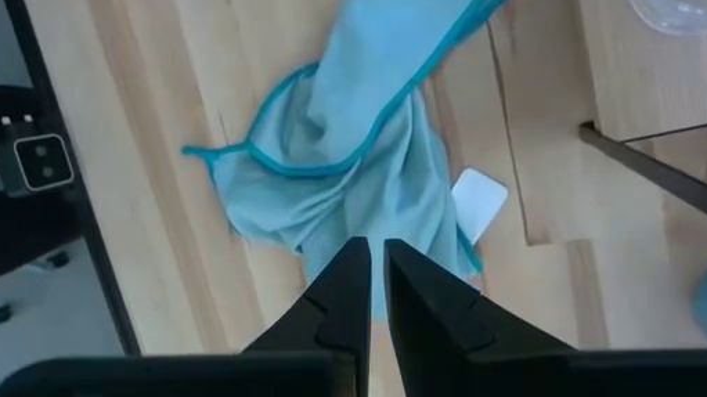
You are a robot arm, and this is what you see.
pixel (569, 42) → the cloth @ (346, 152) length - 161 millimetres.
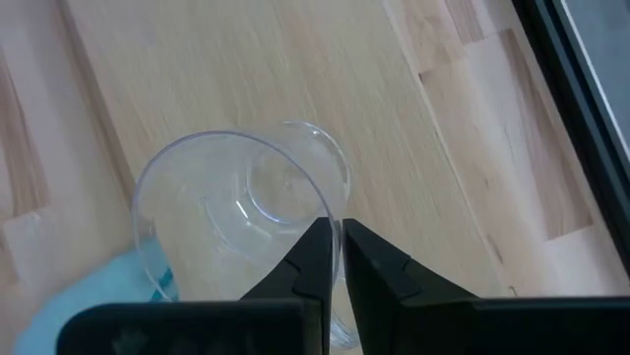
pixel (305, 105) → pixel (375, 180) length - 68 millimetres.
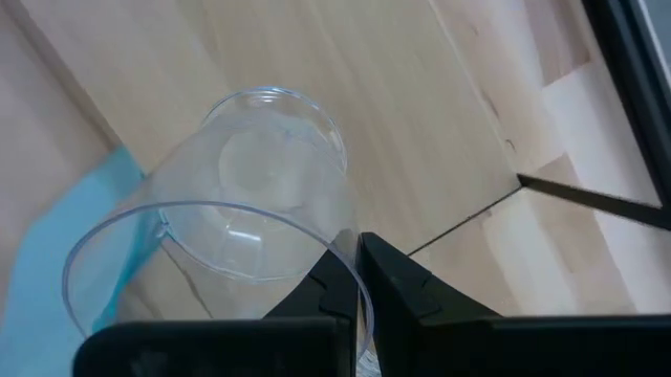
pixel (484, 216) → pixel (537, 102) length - 94 millimetres.
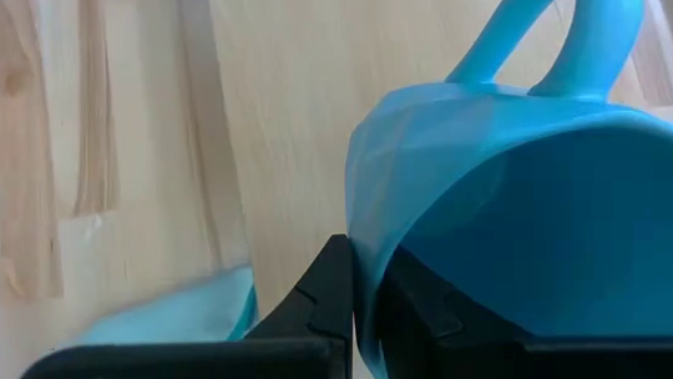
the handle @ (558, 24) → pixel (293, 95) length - 156 millimetres.
